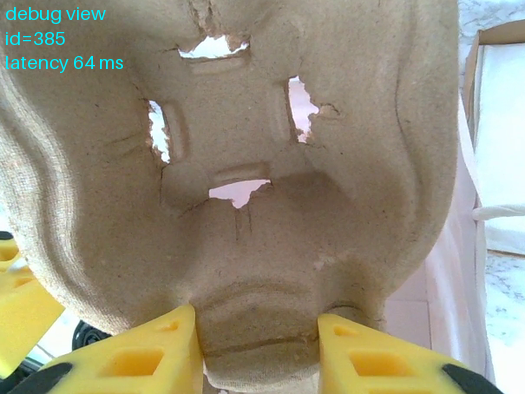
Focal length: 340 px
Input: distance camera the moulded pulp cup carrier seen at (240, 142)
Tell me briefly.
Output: 10.5 centimeters from the camera.
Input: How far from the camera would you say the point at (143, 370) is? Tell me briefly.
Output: About 7.1 centimeters from the camera.
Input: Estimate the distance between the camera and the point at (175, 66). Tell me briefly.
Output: I'd estimate 9.1 centimeters.
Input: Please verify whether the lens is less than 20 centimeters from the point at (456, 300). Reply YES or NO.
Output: NO
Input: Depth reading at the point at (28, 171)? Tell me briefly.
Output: 7.3 centimeters, roughly.
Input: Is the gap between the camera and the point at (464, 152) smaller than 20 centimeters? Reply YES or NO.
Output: NO
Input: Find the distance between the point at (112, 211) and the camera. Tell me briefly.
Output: Estimated at 8.9 centimeters.
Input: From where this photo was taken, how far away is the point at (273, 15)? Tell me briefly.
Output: That's 8.4 centimeters.
